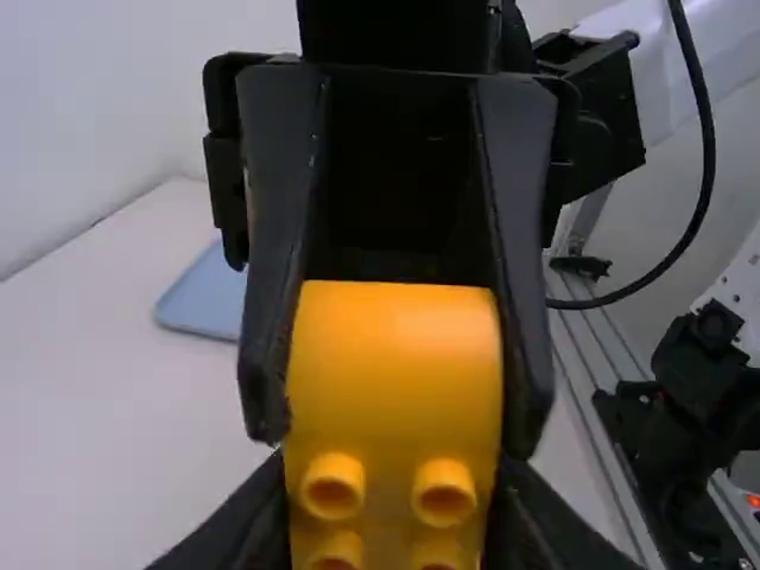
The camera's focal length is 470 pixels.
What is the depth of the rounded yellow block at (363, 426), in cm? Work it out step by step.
True span ≈ 3.0 cm
Edge pixels: (289, 424), (499, 431)
Span in the image = √((499 - 289)² + (431 - 424)²) = 210 px
Distance from the camera = focal length × true span / span in the image = 470 × 3.0 / 210 = 6.7 cm
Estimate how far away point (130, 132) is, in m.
0.74
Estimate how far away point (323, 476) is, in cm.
6.4
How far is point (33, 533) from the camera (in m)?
0.31
